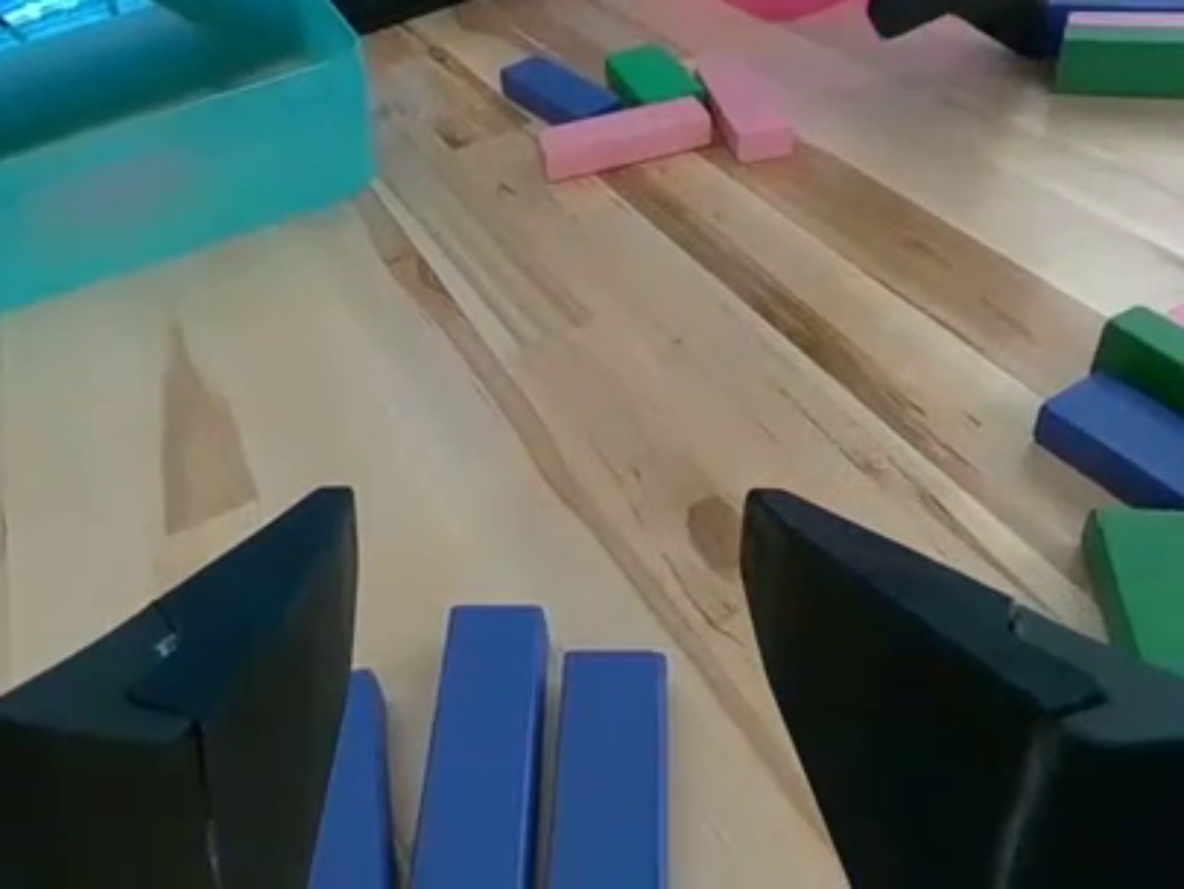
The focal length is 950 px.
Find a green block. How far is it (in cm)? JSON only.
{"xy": [1156, 358], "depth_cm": 25.8}
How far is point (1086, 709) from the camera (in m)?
0.060
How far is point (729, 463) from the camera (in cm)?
28.5
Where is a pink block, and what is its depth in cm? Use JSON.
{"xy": [644, 133], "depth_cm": 41.8}
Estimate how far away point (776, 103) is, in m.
0.417
